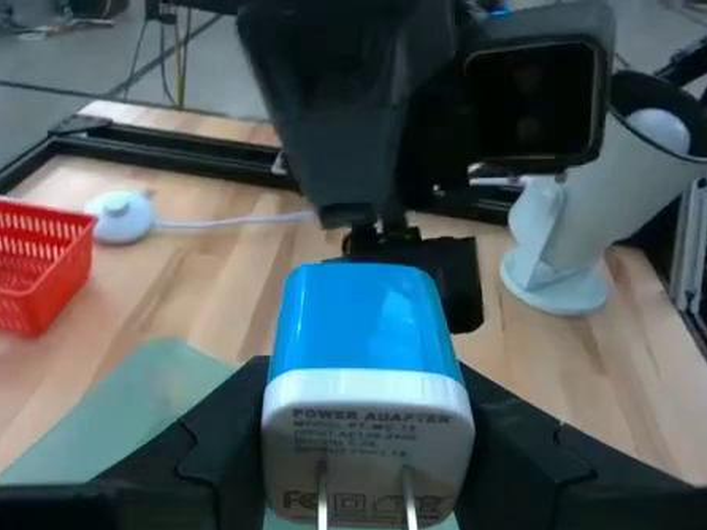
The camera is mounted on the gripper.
How long do you think the blue-and-white USB power adapter is? 0.044 m
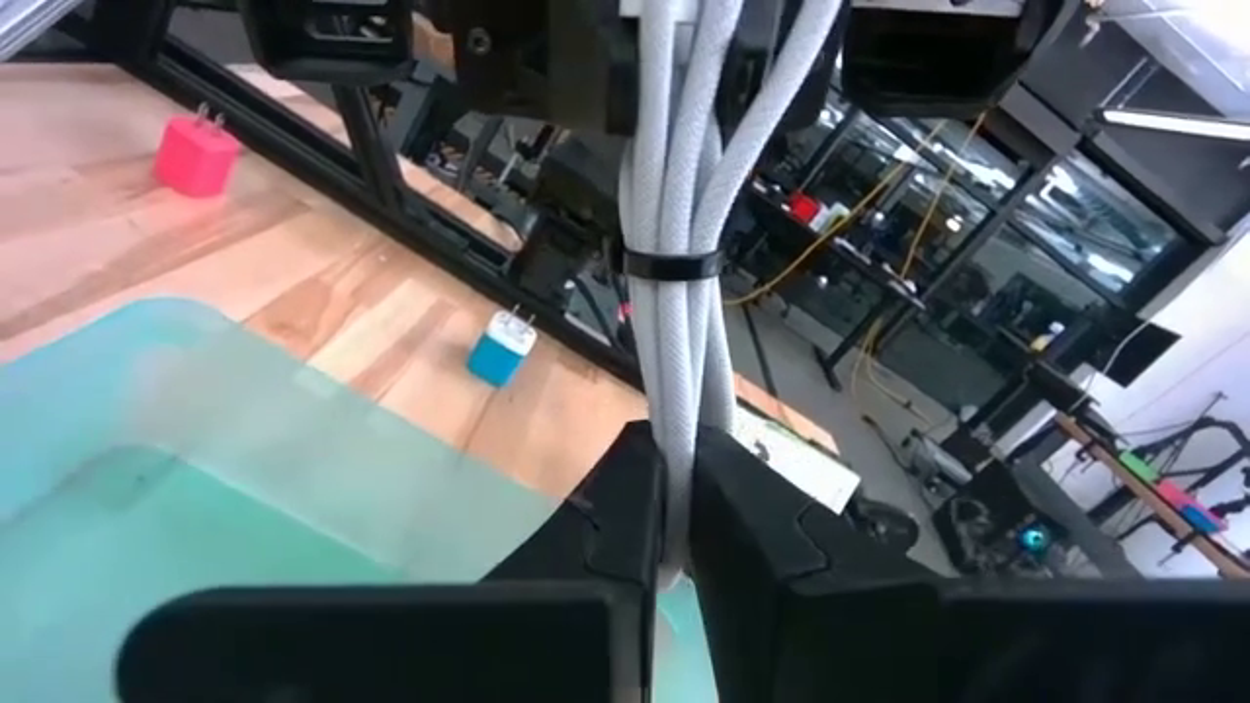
How long do you think the small blue cube @ (502, 348) is? 0.051 m
